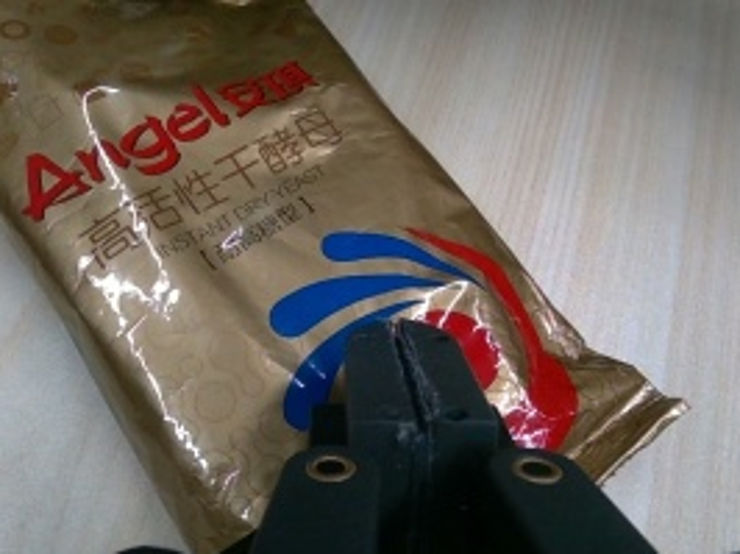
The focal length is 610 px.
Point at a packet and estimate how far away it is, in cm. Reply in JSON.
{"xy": [237, 215], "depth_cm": 11.8}
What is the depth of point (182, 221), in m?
0.115
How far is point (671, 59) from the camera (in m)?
0.184
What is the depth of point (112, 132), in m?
0.117
